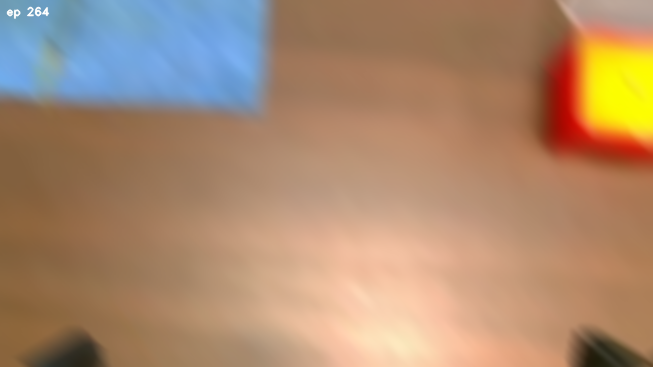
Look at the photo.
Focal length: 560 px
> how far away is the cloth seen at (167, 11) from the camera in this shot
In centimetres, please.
46.4 centimetres
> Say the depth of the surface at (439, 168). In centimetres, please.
45.5 centimetres
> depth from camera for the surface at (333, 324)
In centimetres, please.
42.1 centimetres
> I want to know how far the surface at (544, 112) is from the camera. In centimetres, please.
47.4 centimetres
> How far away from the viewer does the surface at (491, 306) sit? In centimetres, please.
43.3 centimetres
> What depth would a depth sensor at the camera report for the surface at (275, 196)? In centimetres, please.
43.9 centimetres
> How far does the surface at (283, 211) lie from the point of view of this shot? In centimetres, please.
43.7 centimetres
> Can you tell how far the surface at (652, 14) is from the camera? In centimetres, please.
49.7 centimetres
